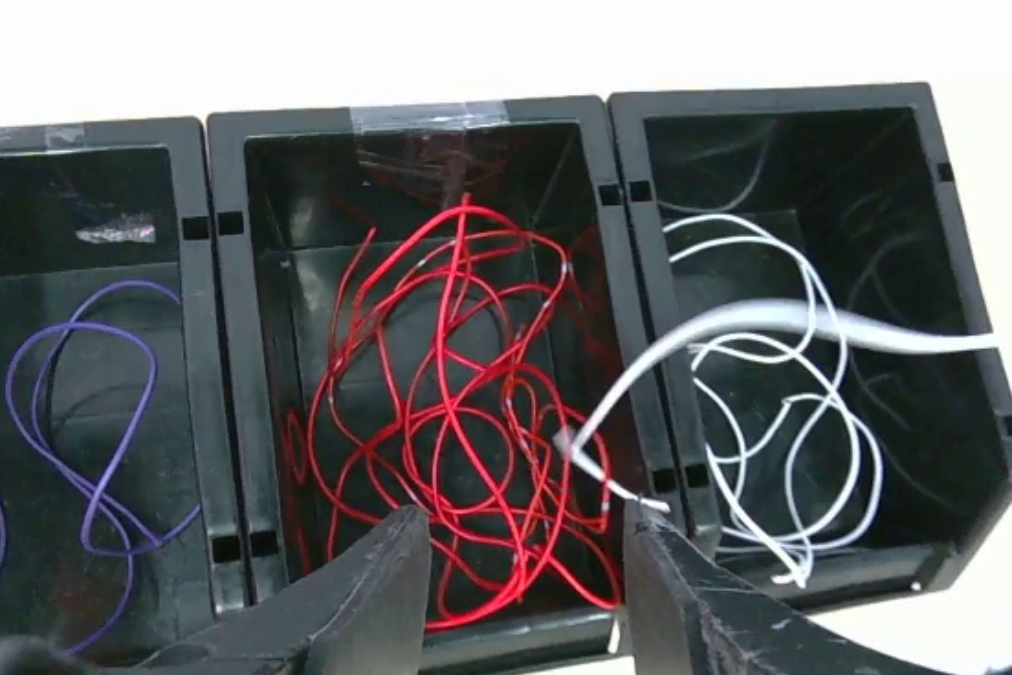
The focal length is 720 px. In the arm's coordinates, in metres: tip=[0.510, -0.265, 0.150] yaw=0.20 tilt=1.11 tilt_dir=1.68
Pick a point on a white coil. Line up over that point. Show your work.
White coil: pixel (785, 450)
Going straight down, the gripper lands at: (467, 555)
Offset right in the picture ≈ 0.131 m
Offset up in the picture ≈ 0.044 m
Picture right, in the arm's axes = (cos(yaw), sin(yaw)) = (cos(0.20), sin(0.20)) = (0.980, 0.199)
Picture up, in the arm's axes = (-sin(yaw), cos(yaw)) = (-0.199, 0.980)
Move = offset right * picture right + offset up * picture up = 0.131 * (0.980, 0.199) + 0.044 * (-0.199, 0.980) = (0.120, 0.069) m
New position = tip + move = (0.510, -0.265) + (0.120, 0.069) = (0.630, -0.196) m
Length of the move = sqrt(0.120^2 + 0.069^2) = 0.138 m
Lined up already (within 0.02 m)? 0.138 >= 0.02, so no
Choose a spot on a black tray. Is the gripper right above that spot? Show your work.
Black tray: pixel (248, 356)
Going straight down, the gripper lands at: (467, 555)
Offset right in the picture ≈ -0.067 m
Offset up in the picture ≈ 0.047 m
Picture right, in the arm's axes = (cos(yaw), sin(yaw)) = (cos(0.20), sin(0.20)) = (0.980, 0.199)
Picture up, in the arm's axes = (-sin(yaw), cos(yaw)) = (-0.199, 0.980)
Move = offset right * picture right + offset up * picture up = -0.067 * (0.980, 0.199) + 0.047 * (-0.199, 0.980) = (-0.075, 0.033) m
New position = tip + move = (0.510, -0.265) + (-0.075, 0.033) = (0.435, -0.232) m
Length of the move = sqrt((-0.075)^2 + 0.033^2) = 0.082 m
Lined up (within 0.02 m)? 0.082 >= 0.02, so no
